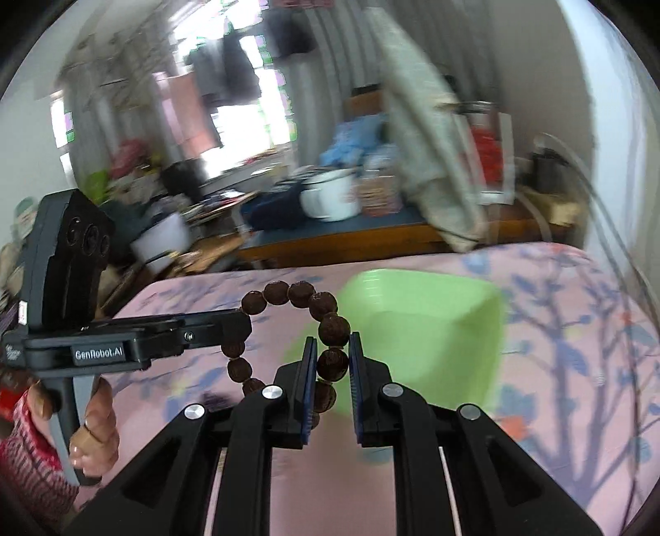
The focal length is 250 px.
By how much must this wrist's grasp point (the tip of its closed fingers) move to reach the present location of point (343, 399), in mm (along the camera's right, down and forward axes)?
(10, 72, 86)

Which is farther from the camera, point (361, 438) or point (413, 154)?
point (413, 154)

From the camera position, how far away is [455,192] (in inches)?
12.81

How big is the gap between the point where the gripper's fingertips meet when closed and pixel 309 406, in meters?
0.057

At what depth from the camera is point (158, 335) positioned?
10.1cm

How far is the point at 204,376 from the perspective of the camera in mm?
295

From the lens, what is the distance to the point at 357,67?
1.136 metres

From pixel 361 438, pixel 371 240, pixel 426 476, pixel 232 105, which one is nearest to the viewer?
pixel 426 476

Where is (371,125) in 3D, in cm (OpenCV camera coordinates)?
(15.7, -61.8, 85.8)

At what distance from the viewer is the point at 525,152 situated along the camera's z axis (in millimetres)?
401

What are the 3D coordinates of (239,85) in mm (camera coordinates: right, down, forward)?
(-561, -1181, 1116)

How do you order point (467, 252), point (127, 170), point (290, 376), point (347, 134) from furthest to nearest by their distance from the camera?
point (127, 170), point (347, 134), point (467, 252), point (290, 376)

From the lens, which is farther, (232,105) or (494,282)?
(232,105)

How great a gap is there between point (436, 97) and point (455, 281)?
10.46 inches

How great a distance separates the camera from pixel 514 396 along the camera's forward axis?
164 millimetres

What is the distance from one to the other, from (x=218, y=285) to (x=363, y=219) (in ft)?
1.087

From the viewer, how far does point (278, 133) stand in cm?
172.0

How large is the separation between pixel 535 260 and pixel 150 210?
2232mm

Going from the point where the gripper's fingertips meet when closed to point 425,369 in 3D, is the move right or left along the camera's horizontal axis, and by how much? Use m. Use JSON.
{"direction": "right", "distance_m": 0.090}

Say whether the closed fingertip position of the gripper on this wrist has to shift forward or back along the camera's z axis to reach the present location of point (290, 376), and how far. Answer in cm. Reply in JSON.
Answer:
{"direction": "back", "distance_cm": 4.3}

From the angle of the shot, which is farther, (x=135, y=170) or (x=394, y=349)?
(x=135, y=170)

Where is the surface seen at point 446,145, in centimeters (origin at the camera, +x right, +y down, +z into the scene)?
(15.8, -18.6, 28.5)

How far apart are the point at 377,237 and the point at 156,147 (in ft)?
8.345

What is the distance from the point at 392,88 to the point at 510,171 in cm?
24.0

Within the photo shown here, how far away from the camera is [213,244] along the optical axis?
1659 mm

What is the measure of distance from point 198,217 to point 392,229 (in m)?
1.754

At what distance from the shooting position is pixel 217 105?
1180 millimetres
